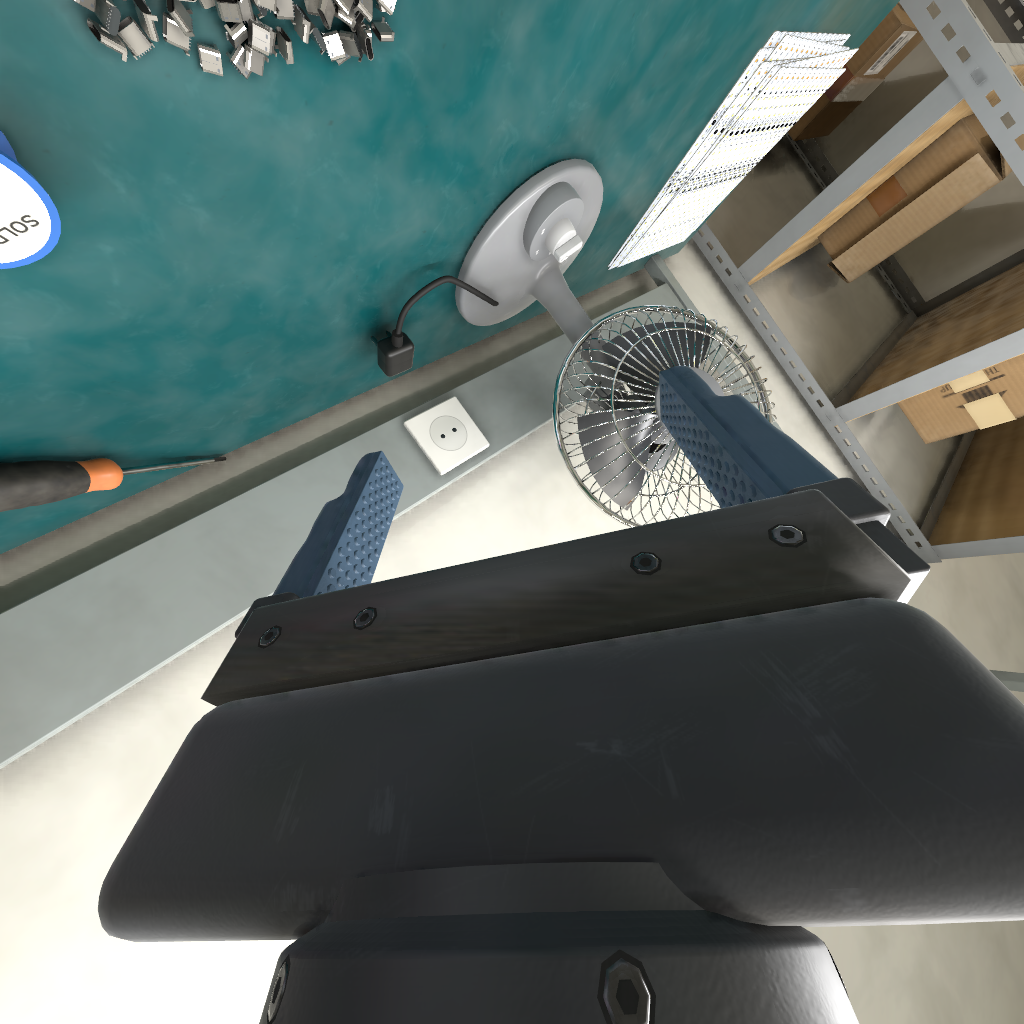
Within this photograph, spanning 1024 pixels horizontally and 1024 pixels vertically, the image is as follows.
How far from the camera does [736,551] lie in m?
0.056

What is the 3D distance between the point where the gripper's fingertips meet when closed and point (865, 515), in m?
0.108

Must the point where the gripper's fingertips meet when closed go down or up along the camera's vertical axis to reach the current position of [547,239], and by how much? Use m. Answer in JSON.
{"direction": "up", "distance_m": 0.251}

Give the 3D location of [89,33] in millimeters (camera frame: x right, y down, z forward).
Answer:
(-161, -182, 141)

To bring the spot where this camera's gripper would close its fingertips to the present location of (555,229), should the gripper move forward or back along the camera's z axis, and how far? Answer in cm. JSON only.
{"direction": "forward", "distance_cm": 22.4}

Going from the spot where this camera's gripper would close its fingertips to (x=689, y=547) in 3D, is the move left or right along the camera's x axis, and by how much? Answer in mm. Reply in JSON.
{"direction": "right", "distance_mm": 26}

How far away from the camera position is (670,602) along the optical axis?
53mm

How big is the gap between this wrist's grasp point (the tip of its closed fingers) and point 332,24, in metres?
0.226

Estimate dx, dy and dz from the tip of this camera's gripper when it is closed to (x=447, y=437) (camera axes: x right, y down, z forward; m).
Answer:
(-0.088, -0.067, 0.339)

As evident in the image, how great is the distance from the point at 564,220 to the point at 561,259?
0.108ft

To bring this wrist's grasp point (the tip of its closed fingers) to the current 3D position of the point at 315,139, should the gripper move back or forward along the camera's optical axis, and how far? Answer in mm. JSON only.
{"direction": "forward", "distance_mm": 66}

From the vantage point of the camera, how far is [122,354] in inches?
9.98

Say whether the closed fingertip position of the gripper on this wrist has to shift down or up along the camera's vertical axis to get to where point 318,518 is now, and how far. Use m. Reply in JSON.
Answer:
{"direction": "down", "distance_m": 0.033}

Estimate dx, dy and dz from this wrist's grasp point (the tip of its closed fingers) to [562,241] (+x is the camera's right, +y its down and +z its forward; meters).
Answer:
(0.050, -0.247, 0.230)

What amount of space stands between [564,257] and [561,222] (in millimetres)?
30

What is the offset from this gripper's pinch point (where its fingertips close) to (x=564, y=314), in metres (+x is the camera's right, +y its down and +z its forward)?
(0.060, -0.204, 0.290)

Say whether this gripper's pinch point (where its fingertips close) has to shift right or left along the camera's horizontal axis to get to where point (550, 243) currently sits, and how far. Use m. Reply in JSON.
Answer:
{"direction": "right", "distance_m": 0.038}

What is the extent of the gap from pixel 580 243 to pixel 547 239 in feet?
0.114

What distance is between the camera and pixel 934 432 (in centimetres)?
84.0

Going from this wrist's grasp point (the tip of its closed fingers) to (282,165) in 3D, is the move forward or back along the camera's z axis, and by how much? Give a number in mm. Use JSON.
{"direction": "forward", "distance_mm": 67}
